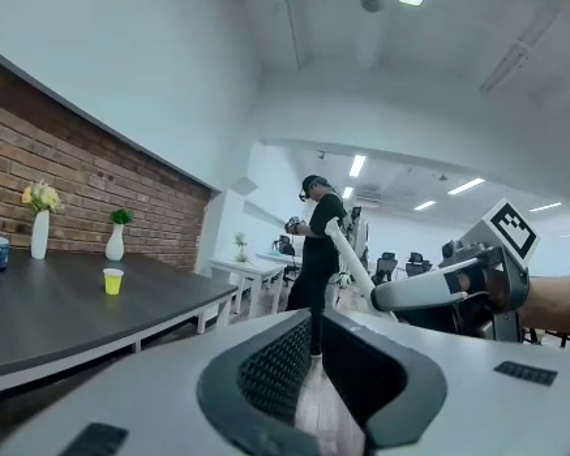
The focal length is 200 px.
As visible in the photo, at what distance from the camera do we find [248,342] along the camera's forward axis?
0.077 metres

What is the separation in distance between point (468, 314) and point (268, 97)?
2657 mm

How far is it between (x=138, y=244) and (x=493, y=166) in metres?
3.537

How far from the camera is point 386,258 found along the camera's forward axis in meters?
4.108

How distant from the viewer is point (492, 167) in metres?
1.452

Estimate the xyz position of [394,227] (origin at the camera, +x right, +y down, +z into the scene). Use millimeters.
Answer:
(2814, 6, 4585)

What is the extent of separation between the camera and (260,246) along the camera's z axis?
12.822 feet

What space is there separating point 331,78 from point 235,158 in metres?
1.521

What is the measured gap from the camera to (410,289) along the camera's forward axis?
14.5cm

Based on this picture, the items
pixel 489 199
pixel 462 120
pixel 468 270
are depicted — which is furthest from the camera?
pixel 489 199

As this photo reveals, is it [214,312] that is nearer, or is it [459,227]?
[214,312]

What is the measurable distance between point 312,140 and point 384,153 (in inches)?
31.06

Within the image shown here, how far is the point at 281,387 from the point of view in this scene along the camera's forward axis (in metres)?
0.080

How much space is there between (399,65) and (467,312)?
295.3 centimetres

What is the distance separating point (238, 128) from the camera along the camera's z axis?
2031 millimetres

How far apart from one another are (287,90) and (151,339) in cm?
292.3

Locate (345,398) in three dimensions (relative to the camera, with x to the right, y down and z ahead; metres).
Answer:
(0.027, 0.088, 0.081)

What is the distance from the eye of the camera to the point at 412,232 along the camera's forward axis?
445.0 cm

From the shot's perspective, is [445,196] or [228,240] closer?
[228,240]

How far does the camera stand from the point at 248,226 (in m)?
3.254

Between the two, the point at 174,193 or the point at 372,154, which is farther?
the point at 372,154

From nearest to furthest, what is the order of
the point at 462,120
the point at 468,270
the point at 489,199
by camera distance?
the point at 468,270 → the point at 462,120 → the point at 489,199

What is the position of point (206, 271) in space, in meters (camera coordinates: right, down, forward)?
(-0.759, 0.422, 1.872)
